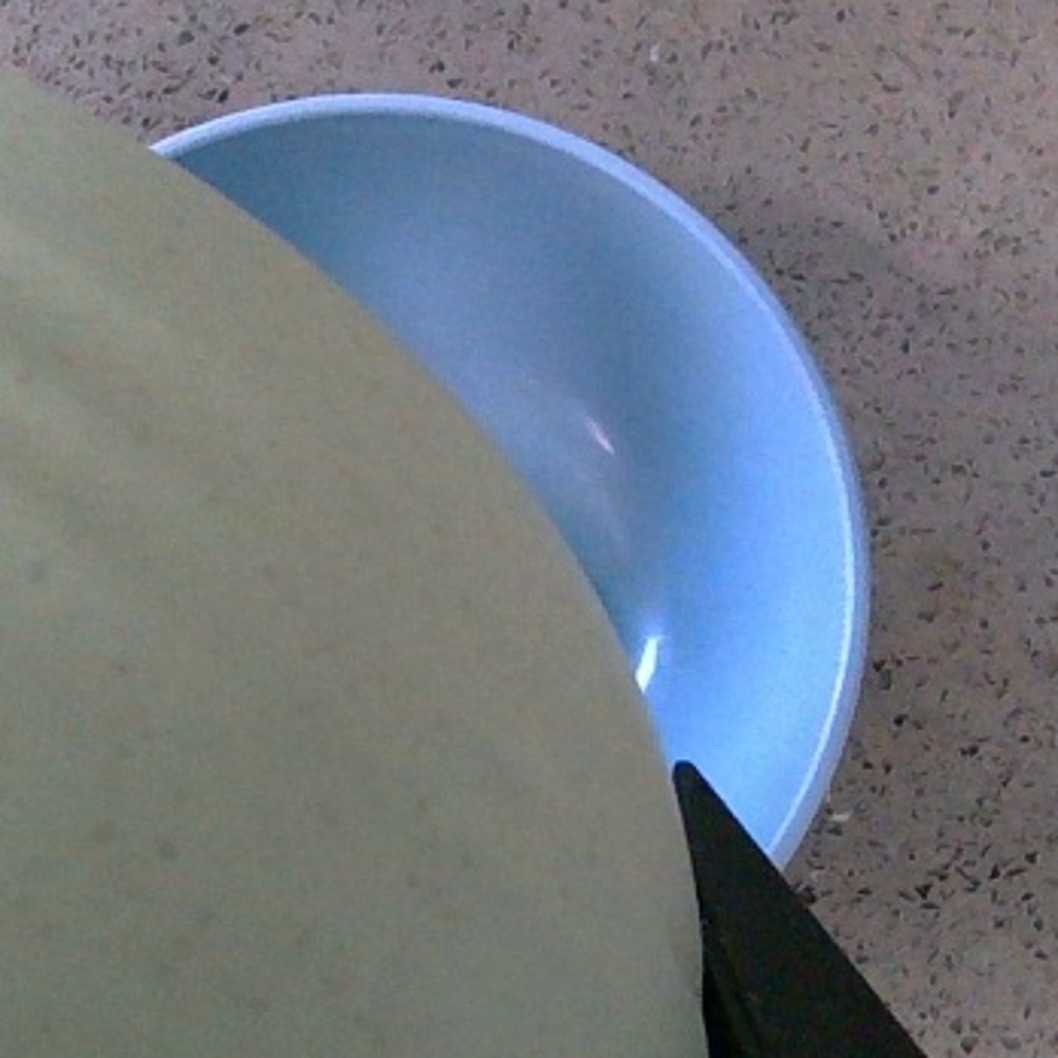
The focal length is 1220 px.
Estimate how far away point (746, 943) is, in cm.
7.7
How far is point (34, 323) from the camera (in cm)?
6.3
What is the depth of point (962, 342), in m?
0.217
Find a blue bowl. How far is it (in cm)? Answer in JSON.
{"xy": [615, 345], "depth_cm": 19.4}
